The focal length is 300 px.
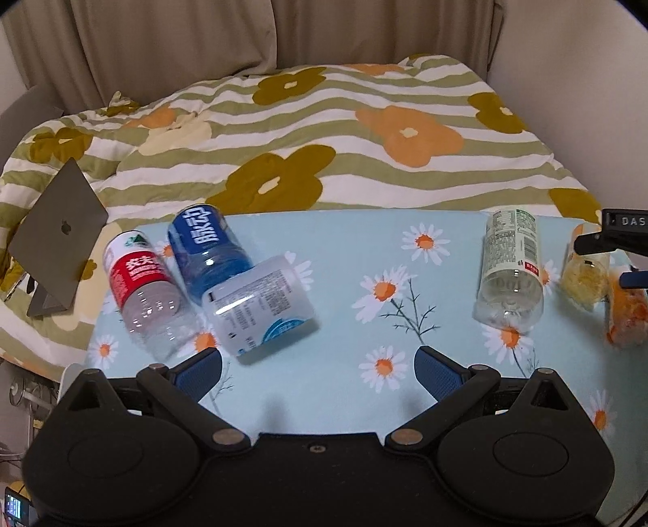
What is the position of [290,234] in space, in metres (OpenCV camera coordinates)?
(-0.028, -0.048, 0.312)

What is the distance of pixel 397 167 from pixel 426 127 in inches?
8.49

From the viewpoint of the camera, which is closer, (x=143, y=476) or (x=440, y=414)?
(x=143, y=476)

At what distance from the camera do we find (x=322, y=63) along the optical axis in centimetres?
103.3

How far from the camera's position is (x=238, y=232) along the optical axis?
318 millimetres

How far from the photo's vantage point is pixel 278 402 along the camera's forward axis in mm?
226

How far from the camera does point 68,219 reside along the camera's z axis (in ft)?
1.577

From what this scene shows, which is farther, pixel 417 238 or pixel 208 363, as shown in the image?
pixel 417 238

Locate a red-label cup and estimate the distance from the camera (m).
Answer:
(140, 284), 0.224 m

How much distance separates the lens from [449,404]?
7.3cm

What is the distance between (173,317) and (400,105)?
0.827 m

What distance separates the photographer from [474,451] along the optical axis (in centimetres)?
5.1

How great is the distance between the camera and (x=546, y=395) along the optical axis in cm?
7.6

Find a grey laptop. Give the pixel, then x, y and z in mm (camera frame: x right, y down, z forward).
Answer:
(61, 231), at (-538, -105, 457)

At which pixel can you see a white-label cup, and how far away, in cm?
(259, 308), 21.2 cm

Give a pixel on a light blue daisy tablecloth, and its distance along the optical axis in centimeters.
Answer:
(332, 251), 29.7 centimeters

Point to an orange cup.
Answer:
(626, 312)

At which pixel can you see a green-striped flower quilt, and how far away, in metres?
[324,142], 0.625 metres

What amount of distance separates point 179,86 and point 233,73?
264 mm

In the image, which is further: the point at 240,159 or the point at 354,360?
the point at 240,159

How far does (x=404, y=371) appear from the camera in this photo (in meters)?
0.232

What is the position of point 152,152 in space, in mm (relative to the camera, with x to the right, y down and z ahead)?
(-463, -364, 704)

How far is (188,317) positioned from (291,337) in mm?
97
